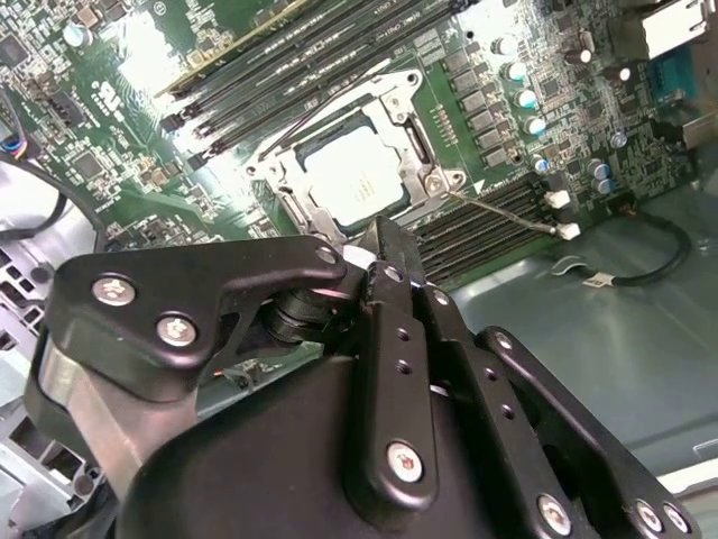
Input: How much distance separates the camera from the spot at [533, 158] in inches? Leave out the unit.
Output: 9.2
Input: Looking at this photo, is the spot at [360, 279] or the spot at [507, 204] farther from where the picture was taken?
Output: spot at [507, 204]
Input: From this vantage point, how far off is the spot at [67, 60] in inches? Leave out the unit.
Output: 8.3
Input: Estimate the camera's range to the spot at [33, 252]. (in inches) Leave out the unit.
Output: 10.7
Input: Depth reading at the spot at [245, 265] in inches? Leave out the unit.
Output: 3.7
